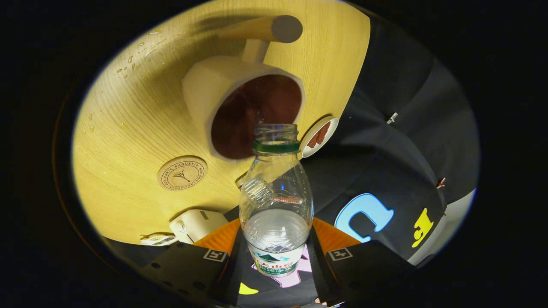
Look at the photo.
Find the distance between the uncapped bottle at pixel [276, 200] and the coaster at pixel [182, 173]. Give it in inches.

The coaster at pixel [182, 173] lies at a distance from the uncapped bottle at pixel [276, 200] of about 8.3 inches.

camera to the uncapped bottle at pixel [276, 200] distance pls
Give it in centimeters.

The uncapped bottle at pixel [276, 200] has a depth from the camera of 8.6 centimeters.

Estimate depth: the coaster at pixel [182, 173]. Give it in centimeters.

The camera sees the coaster at pixel [182, 173] at a depth of 21.0 centimeters.

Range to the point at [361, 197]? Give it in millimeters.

Along the camera's viewing axis, the point at [361, 197] is 574 millimeters out.

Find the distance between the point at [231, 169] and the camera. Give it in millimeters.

Relative to the camera, the point at [231, 169] sits at a depth of 331 millimeters.

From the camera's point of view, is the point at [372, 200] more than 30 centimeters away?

yes

